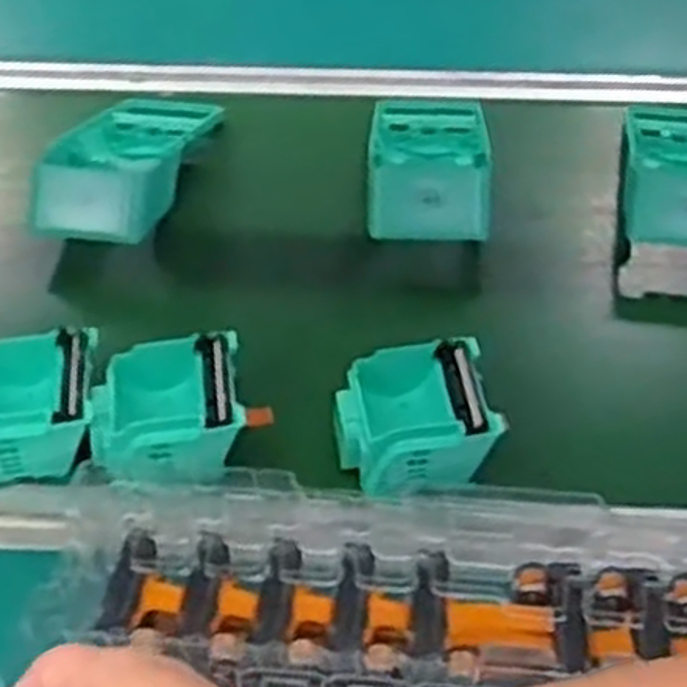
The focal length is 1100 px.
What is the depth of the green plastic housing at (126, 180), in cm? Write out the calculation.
Edges: (32, 228), (222, 109)
True size ≈ 15.9 cm
Apparent size = √((222 − 32)² + (228 − 109)²) = 224 px
Distance = focal length × true size ÷ apparent size = 1100 × 15.9 ÷ 224 = 78.1 cm
